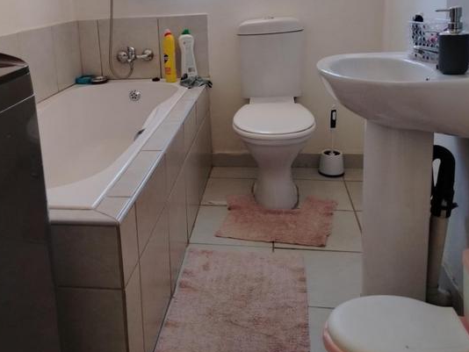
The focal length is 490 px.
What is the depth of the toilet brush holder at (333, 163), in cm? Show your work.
Edge pixels: (331, 149), (331, 177)
Real size ≈ 15.4 cm
Size in the image = 177 - 149 = 28 px
Distance from the camera = focal length * real size / size in the image = 490 * 15.4 / 28 = 269.5 cm
